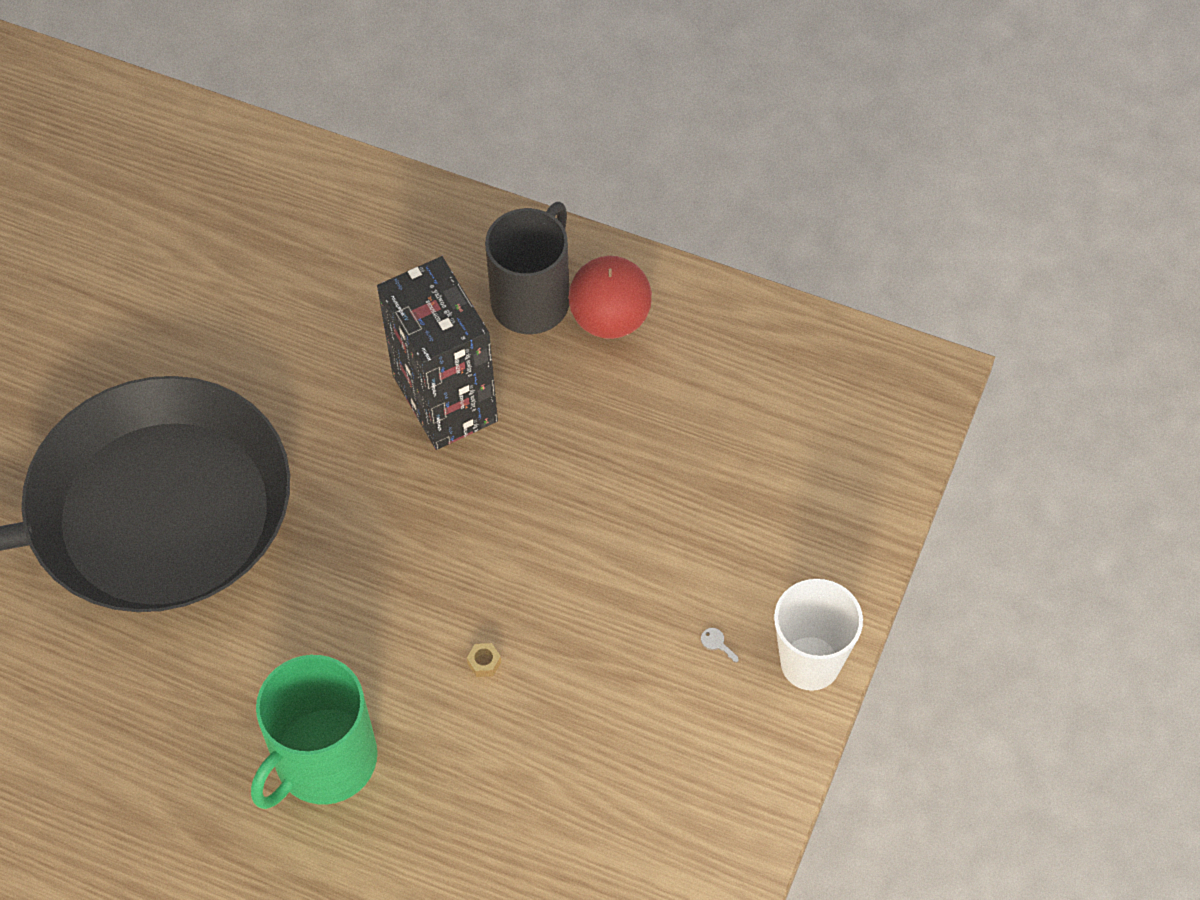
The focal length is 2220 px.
[request] In this picture, how far from the camera is the box at column 439, row 352, in m?
[reply] 1.92 meters
[request] How far does the cup at column 816, row 631 lie from the point of view of this shot, in m?
[reply] 1.94 meters
[request] Estimate how far from the lens the spot at column 307, row 196 is. (in m)
[reply] 2.19 meters
